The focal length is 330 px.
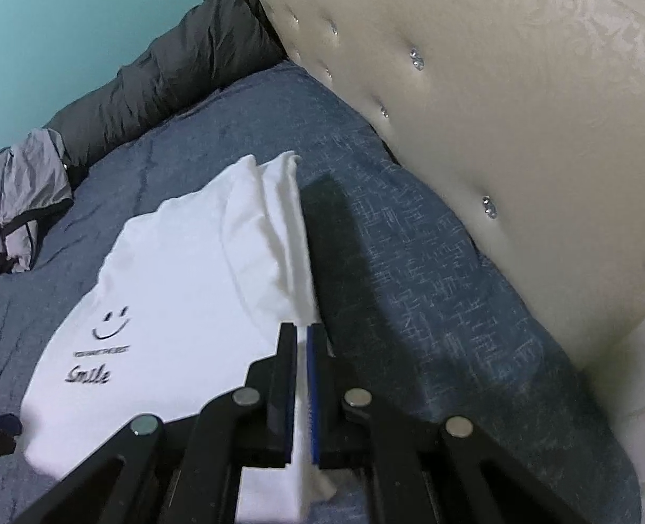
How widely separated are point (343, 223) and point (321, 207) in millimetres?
38

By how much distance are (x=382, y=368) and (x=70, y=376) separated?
0.746ft

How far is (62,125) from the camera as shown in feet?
2.284

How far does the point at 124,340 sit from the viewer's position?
0.603 feet

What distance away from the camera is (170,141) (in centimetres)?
65.4

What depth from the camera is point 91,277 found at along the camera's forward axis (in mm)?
449

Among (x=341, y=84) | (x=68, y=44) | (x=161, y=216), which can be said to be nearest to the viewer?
(x=161, y=216)

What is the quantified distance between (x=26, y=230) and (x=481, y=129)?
93.1 centimetres

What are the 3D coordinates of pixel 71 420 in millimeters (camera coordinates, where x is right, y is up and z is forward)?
(-153, -103, 139)

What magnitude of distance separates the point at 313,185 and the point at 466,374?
0.872 feet

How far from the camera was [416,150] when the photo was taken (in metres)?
0.321

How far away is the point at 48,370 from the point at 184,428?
21.4 cm

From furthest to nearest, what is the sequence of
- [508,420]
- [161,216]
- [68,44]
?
[68,44] → [161,216] → [508,420]

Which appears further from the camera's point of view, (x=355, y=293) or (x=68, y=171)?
(x=68, y=171)

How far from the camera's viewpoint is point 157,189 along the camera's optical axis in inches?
21.45

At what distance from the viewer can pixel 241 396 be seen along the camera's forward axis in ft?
0.256

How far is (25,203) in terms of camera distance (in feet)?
1.899

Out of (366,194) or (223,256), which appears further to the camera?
(366,194)

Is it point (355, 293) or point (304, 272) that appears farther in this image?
point (355, 293)

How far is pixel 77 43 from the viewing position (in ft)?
2.207

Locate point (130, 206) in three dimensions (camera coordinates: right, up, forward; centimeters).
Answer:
(-37.0, 10.4, 54.0)

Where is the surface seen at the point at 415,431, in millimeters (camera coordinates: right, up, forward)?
(23, -42, 69)

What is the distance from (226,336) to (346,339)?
0.114 m
